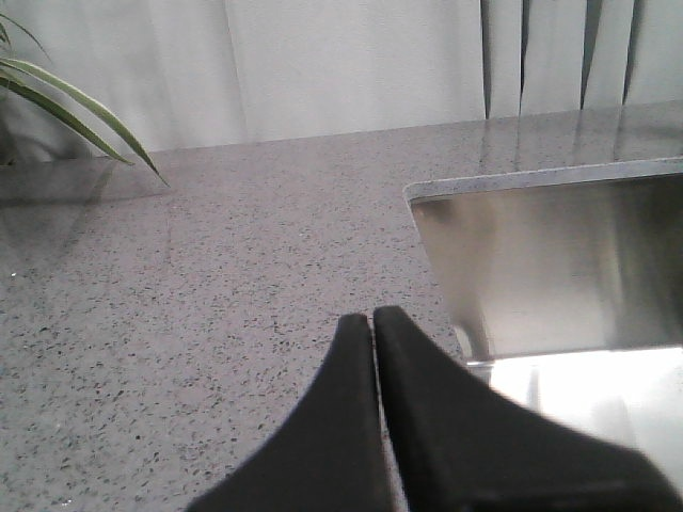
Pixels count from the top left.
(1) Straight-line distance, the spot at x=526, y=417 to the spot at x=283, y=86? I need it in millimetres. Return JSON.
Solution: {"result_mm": 564}
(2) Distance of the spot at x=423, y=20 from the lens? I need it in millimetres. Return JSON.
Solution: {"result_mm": 573}
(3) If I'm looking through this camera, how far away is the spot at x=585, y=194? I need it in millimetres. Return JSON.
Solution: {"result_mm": 471}
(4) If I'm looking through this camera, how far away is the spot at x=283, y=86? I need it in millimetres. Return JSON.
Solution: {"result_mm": 592}
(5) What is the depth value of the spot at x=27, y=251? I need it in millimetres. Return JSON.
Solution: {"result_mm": 419}
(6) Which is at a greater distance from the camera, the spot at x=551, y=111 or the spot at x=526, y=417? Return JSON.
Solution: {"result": "spot at x=551, y=111"}
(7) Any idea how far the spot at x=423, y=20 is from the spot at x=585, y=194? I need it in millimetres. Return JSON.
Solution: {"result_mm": 255}
